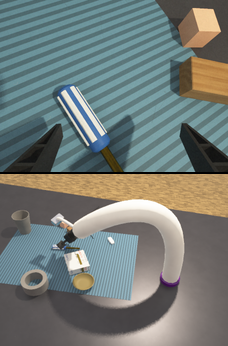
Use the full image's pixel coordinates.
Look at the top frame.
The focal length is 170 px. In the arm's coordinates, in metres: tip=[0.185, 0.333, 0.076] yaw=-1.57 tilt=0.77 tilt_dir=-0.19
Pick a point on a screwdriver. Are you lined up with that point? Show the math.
Screwdriver: at (87, 124)
Spot straight below the gripper: (111, 134)
Offset right in the image ≈ -0.026 m
Offset up in the image ≈ 0.008 m
Image right, in the arm's axes = (cos(yaw), sin(yaw)) = (cos(-1.57), sin(-1.57)) = (0.001, -1.000)
Image up, in the arm's axes = (-sin(yaw), cos(yaw)) = (1.000, 0.001)
Move = offset right · image right + offset up · image up = -0.026 · (0.001, -1.000) + 0.008 · (1.000, 0.001) = (0.008, 0.026) m
Target = tip + move = (0.185, 0.333) + (0.008, 0.026) = (0.193, 0.359) m
Length of the move = √(0.008² + 0.026²) = 0.027 m
Lined up (within 0.02 m)? 0.027 ≥ 0.02, so no
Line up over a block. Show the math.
Block: at (204, 80)
Spot straight below the gripper: (111, 134)
Offset right in the image ≈ 0.100 m
Offset up in the image ≈ 0.057 m
Image right, in the arm's axes = (cos(yaw), sin(yaw)) = (cos(-1.57), sin(-1.57)) = (0.001, -1.000)
Image up, in the arm's axes = (-sin(yaw), cos(yaw)) = (1.000, 0.001)
Move = offset right · image right + offset up · image up = 0.100 · (0.001, -1.000) + 0.057 · (1.000, 0.001) = (0.057, -0.100) m
Target = tip + move = (0.185, 0.333) + (0.057, -0.100) = (0.242, 0.233) m
Length of the move = √(0.057² + (-0.100)²) = 0.115 m
Lined up already (within 0.02 m)? 0.115 ≥ 0.02, so no
